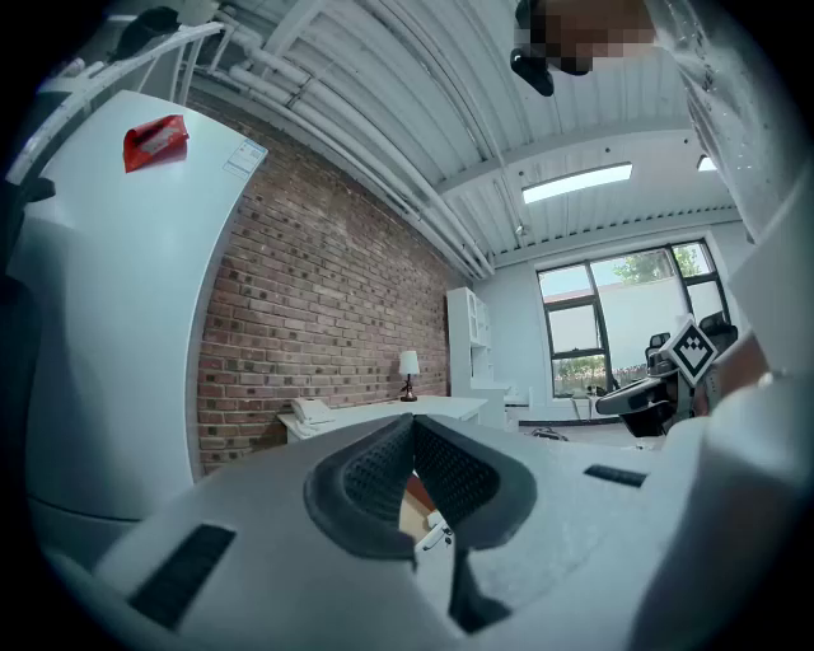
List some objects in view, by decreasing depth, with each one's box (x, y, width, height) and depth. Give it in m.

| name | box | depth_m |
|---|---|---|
| white cabinet | [448, 287, 57, 141] | 2.107 |
| table lamp | [399, 351, 21, 51] | 1.395 |

